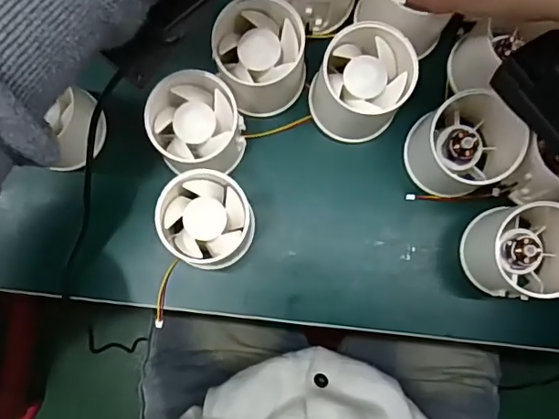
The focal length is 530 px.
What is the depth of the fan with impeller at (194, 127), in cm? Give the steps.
Edges: (192, 69), (192, 170)
Physical size ≈ 6.0 cm
Size in pixels = 170 − 69 = 101 px
Depth = focal length × physical size ÷ size in pixels = 530 × 6.0 ÷ 101 = 31.5 cm
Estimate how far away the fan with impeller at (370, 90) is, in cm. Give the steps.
Edges: (363, 22), (363, 143)
Physical size ≈ 7.1 cm
Size in pixels = 143 − 22 = 121 px
Depth = focal length × physical size ÷ size in pixels = 530 × 7.1 ÷ 121 = 31.1 cm
